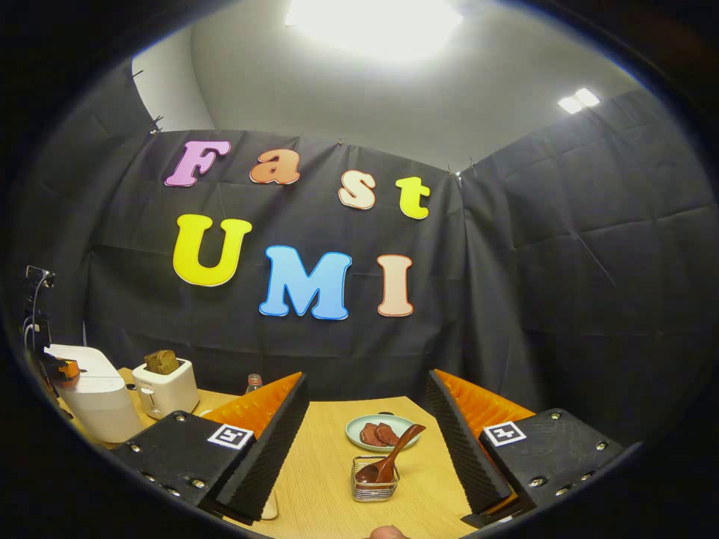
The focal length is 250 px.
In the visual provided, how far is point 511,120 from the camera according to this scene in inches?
64.81

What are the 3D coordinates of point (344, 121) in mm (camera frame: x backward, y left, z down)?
(-2205, 187, -1883)

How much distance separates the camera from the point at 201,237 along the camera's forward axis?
31.72 inches

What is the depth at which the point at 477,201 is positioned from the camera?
1.170 meters

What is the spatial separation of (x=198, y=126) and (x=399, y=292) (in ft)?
10.520

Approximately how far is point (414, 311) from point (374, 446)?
0.687 meters

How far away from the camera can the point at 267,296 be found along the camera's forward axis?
87.2 centimetres

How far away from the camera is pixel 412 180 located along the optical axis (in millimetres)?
1227

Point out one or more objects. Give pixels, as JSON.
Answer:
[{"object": "wire chopstick holder", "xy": [374, 479]}, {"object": "cooker", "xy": [96, 392]}, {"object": "wooden table", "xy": [327, 463]}]

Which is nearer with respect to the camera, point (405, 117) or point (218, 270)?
point (218, 270)

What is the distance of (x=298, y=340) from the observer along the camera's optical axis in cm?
86.9

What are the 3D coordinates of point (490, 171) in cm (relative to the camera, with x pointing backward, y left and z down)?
(-113.1, -75.1, -65.5)

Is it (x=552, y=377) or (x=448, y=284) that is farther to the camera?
(x=448, y=284)

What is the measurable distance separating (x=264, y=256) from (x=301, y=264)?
0.154 meters

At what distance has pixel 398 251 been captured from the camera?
107.9 centimetres

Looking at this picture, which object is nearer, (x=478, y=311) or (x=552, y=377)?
(x=552, y=377)

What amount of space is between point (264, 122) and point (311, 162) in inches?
79.15

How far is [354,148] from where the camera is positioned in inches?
46.05
